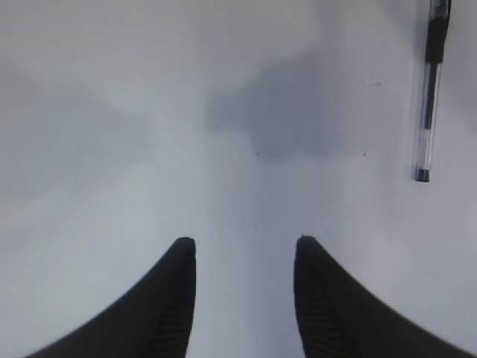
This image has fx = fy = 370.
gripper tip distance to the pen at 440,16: 9.3 inches
